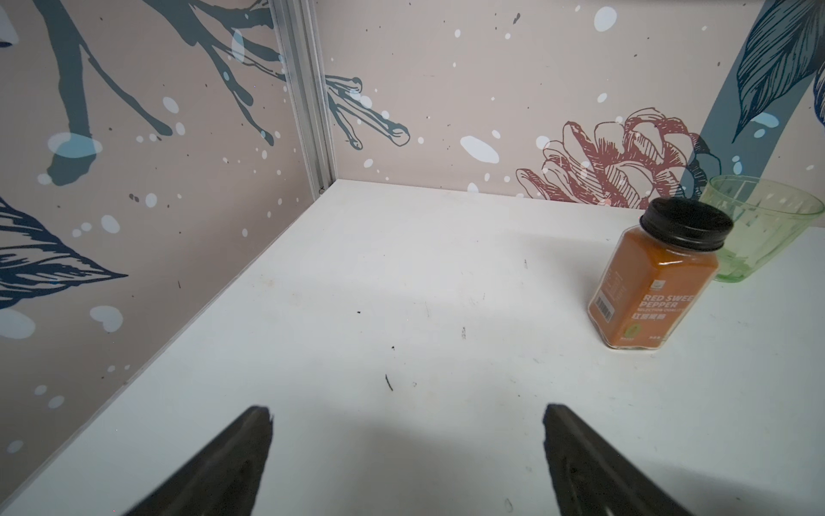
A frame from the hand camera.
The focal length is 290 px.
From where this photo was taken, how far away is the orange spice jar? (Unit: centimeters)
Depth: 18.6 cm.
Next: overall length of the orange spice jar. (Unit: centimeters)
About 11.1 cm, I think.
